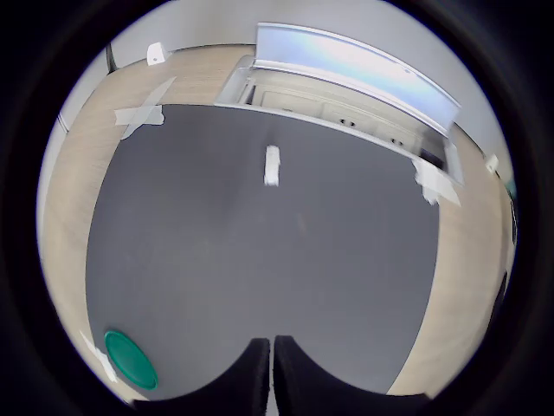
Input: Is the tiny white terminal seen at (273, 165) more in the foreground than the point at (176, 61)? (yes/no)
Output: yes
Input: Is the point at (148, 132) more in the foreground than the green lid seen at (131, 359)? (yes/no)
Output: no
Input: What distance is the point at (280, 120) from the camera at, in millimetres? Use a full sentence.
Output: The point at (280, 120) lies at roughly 233 millimetres from the camera.
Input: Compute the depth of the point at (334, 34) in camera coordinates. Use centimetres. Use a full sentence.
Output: The camera is separated from the point at (334, 34) by 19.6 centimetres.
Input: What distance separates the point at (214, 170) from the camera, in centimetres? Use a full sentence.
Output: The estimated depth of the point at (214, 170) from the camera is 21.5 centimetres.
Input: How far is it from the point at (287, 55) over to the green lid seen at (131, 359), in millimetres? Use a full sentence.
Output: The vector from the point at (287, 55) to the green lid seen at (131, 359) has a length of 432 millimetres.
